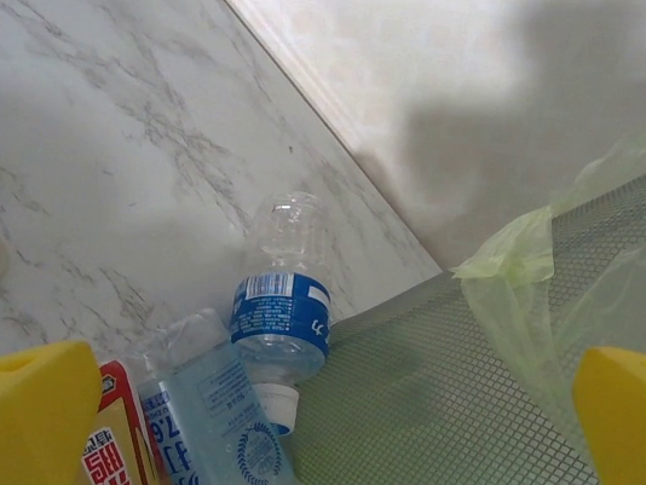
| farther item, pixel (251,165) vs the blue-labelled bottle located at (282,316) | pixel (251,165) |
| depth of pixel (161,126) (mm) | 348 |
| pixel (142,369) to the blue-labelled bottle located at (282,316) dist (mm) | 91 |
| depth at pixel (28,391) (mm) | 78 |
